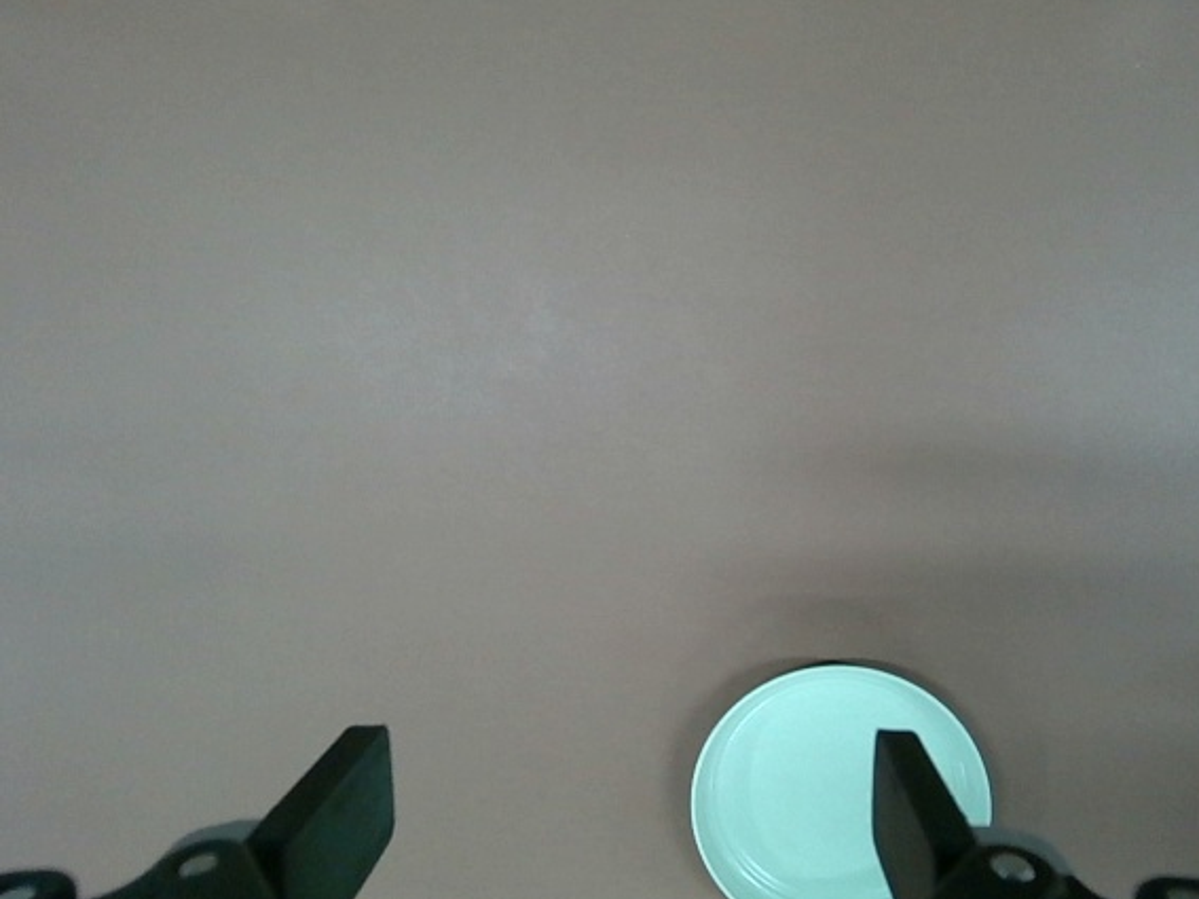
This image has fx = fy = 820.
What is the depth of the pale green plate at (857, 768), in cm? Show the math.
True span ~ 18.7 cm
Edge pixels: (727, 896), (931, 697)
Span in the image = sqrt((931 - 727)**2 + (896 - 697)**2) = 285 px
Distance = focal length * true span / span in the image = 820 * 18.7 / 285 = 53.8 cm
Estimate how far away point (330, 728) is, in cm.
58.8
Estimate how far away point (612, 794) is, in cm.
56.1
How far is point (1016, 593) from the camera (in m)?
0.533
